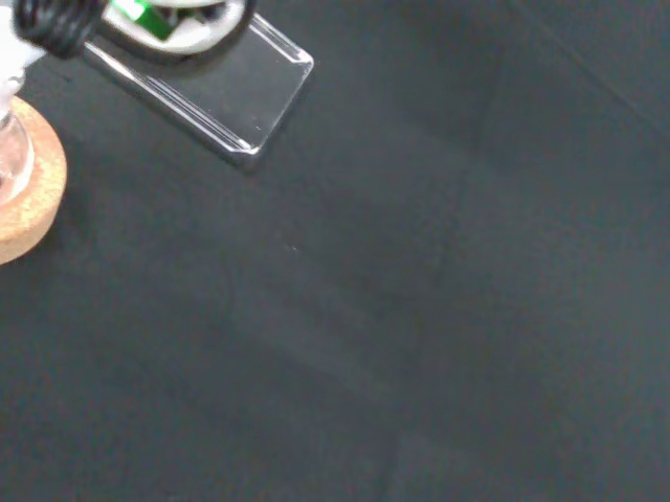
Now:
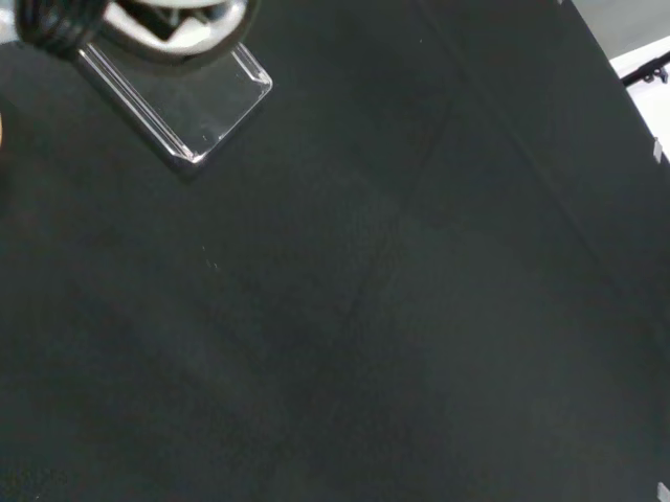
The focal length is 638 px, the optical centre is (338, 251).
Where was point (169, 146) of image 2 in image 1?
[225, 144]
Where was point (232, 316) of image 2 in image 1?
[322, 295]
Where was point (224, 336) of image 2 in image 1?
[318, 316]
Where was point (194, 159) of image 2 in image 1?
[252, 151]
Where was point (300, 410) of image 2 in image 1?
[410, 377]
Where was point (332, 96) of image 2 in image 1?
[376, 61]
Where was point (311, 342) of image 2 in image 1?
[406, 308]
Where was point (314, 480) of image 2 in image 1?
[439, 444]
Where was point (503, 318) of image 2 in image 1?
[605, 250]
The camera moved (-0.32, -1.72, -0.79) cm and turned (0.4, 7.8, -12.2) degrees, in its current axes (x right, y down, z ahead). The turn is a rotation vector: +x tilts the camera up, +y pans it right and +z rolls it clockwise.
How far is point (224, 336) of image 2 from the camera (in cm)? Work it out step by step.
In image 1: (318, 316)
Lens distortion: small
Corrected for the turn = (318, 316) rotated by (-0.4, -7.8, 12.2) degrees = (217, 306)
Shift in y = 306 - 336 = -30 px
Pixels from centre = 306 - 251 = 55 px
Depth = (focal length × move down - pixels from centre × move ahead) / shift = (638 × (-1.72) - 55 × (-0.79)) / (-30) = (-1097.36 - (-43.45)) / (-30) = -1053.91 / (-30) = 35.1 cm
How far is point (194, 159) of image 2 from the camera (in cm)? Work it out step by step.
In image 1: (252, 151)
Lens distortion: small
Corrected for the turn = (252, 151) rotated by (-0.4, -7.8, 12.2) degrees = (186, 127)
Shift in y = 127 - 159 = -32 px
Pixels from centre = 127 - 251 = -124 px
Depth = (focal length × move down - pixels from centre × move ahead) / shift = (638 × (-1.72) - (-124) × (-0.79)) / (-32) = (-1097.36 - 97.96) / (-32) = -1195.32 / (-32) = 37.4 cm
